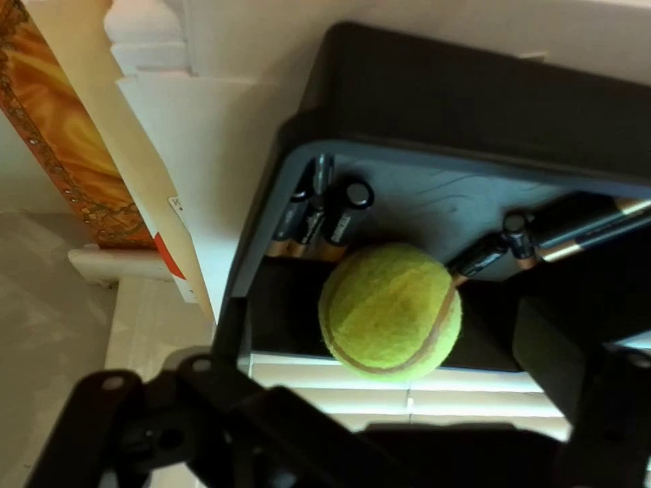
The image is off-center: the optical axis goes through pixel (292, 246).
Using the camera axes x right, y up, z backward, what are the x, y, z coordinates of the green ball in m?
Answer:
(0.040, -0.027, -0.204)
